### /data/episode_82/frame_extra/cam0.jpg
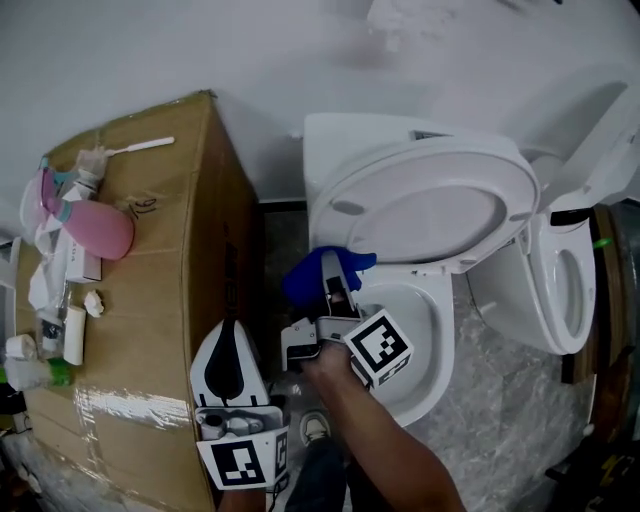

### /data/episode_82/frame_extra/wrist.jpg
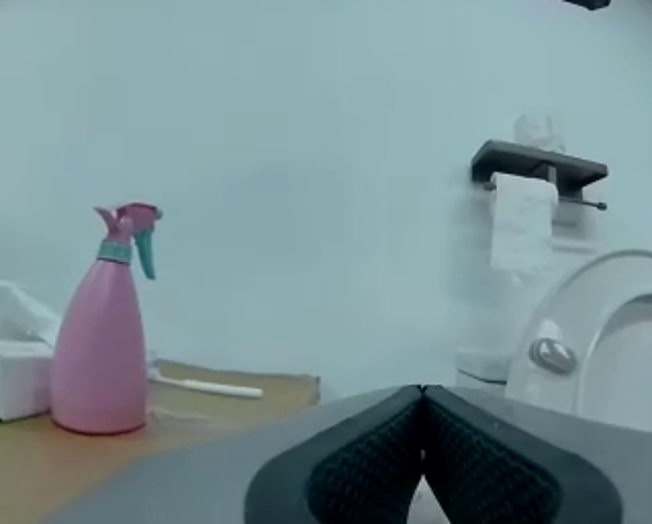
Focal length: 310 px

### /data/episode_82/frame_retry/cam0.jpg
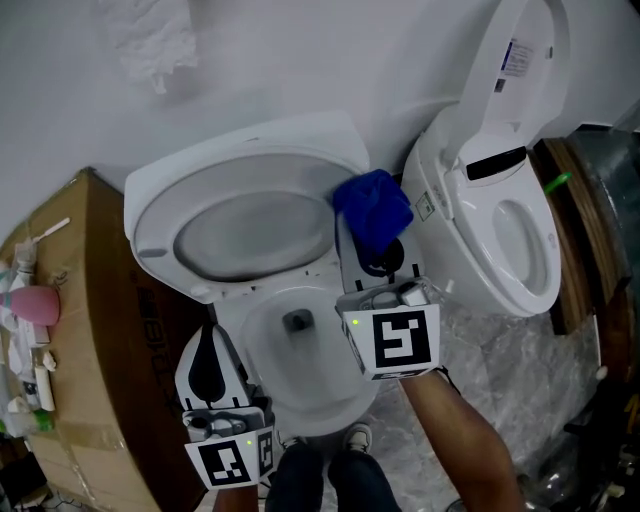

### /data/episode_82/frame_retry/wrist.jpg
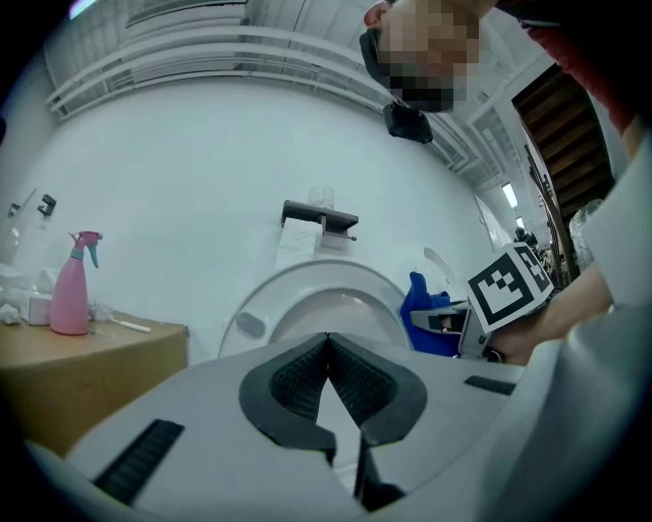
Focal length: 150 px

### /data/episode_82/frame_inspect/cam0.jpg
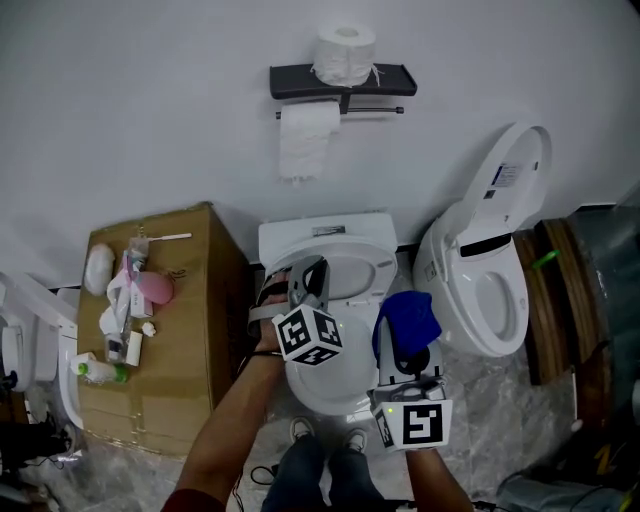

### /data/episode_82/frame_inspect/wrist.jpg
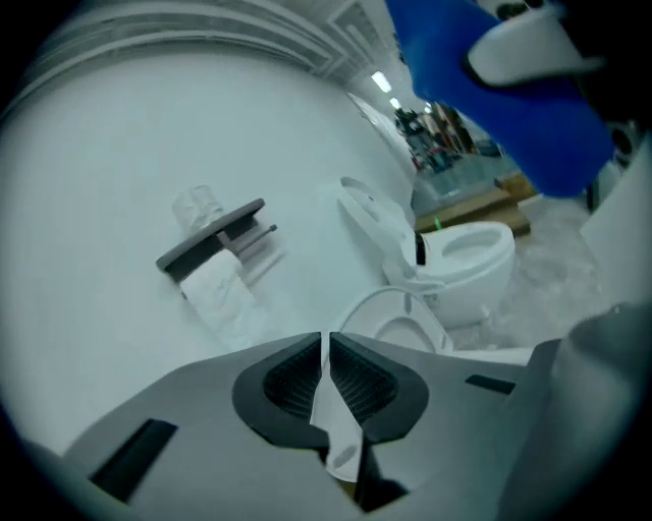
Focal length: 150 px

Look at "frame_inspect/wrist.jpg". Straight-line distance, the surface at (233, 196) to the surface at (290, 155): 39.6 centimetres.
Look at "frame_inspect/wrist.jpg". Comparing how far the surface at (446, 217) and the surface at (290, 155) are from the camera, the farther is the surface at (446, 217).
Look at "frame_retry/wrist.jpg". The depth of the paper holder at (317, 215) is 57.4 centimetres.
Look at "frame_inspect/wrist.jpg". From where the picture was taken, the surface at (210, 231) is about 30.9 centimetres away.
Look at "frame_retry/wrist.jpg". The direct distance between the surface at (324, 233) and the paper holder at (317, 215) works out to 7.2 centimetres.
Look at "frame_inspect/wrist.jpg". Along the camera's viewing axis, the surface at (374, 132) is 199.4 centimetres out.
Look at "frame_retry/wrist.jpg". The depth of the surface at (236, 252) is 49.9 centimetres.
